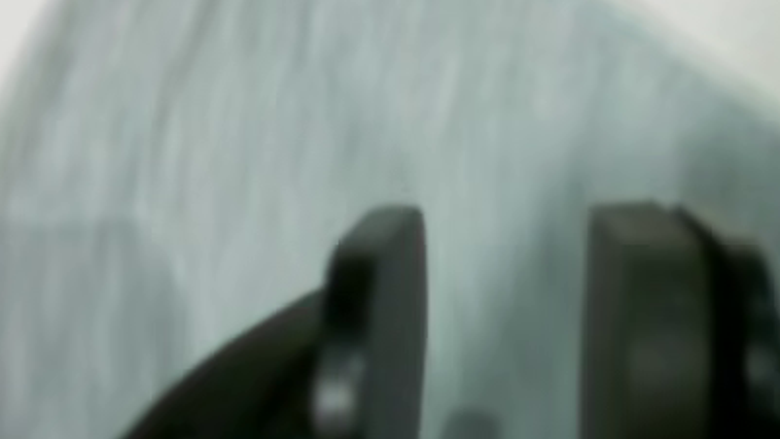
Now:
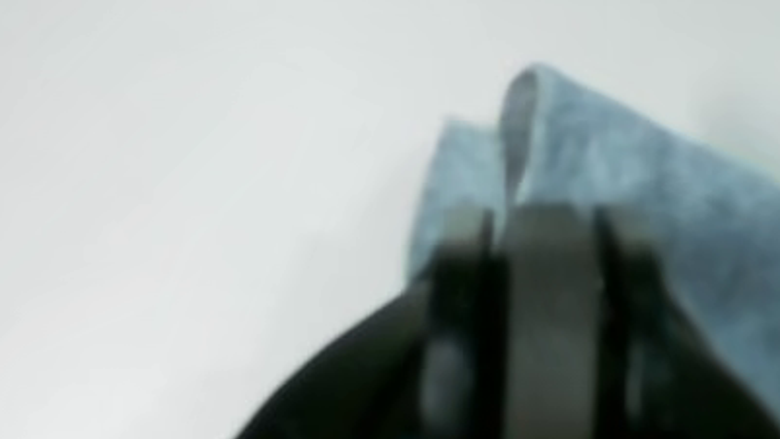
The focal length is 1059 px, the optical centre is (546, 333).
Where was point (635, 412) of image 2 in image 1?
on the gripper
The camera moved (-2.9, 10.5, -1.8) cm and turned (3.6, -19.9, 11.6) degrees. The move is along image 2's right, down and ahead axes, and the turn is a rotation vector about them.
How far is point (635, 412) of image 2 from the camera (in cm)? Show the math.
In image 1: it moves with the camera, so can't triangulate
Depth ≈ 9.4 cm
